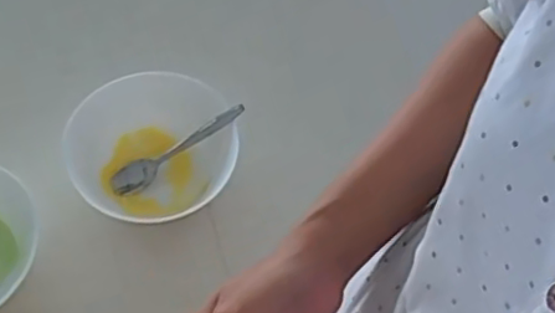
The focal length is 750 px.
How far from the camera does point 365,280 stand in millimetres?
456

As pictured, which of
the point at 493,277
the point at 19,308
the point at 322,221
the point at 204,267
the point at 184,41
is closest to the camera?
the point at 493,277

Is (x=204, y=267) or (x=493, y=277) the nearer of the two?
(x=493, y=277)

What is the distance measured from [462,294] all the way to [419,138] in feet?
0.45

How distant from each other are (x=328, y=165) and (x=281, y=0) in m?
0.19

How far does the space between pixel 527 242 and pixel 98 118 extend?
1.491 ft

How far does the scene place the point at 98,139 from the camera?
66.1cm

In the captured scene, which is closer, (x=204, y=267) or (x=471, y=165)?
(x=471, y=165)

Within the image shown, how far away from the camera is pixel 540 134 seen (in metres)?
0.28

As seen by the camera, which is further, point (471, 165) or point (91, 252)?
point (91, 252)

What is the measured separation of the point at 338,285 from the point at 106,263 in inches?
11.00

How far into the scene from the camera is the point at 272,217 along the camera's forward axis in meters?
0.73

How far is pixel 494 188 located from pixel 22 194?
42.9 centimetres

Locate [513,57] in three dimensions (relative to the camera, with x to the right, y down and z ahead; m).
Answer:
(0.096, -0.040, 0.304)

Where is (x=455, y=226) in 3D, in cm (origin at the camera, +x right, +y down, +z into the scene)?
(7.8, 3.1, 32.8)

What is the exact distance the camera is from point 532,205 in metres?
0.28

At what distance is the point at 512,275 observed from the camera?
28.9 centimetres

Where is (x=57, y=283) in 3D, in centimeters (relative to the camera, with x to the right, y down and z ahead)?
(-18.0, 10.4, 61.0)

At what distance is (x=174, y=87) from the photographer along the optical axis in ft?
2.24

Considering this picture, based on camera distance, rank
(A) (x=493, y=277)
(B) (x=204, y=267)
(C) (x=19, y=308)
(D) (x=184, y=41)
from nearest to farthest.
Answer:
(A) (x=493, y=277), (C) (x=19, y=308), (B) (x=204, y=267), (D) (x=184, y=41)

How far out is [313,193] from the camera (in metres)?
0.75

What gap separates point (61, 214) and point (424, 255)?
0.36 meters

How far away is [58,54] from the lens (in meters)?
0.72
